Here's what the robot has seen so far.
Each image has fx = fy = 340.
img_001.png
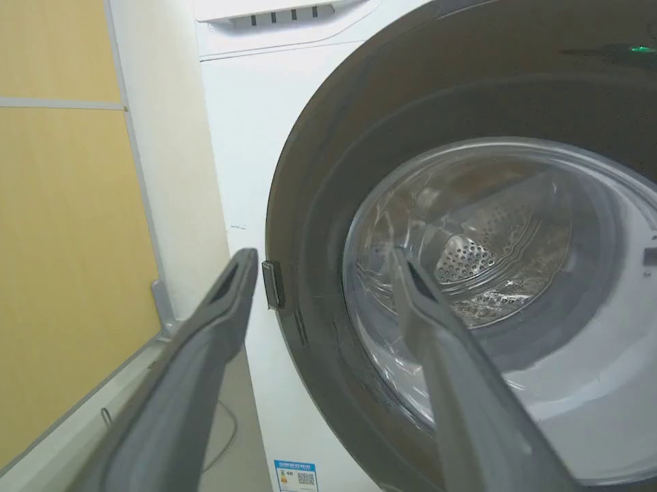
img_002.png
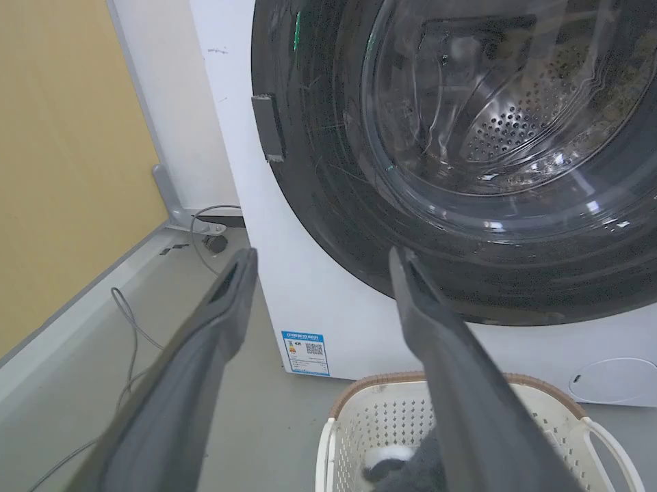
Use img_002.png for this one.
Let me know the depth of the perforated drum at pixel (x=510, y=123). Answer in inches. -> about 13.4 inches
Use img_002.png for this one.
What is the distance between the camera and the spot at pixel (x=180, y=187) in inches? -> about 42.2 inches
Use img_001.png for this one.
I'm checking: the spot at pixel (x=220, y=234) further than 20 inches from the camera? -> yes
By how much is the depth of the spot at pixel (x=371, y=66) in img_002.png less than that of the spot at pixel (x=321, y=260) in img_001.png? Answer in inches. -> 3.4 inches
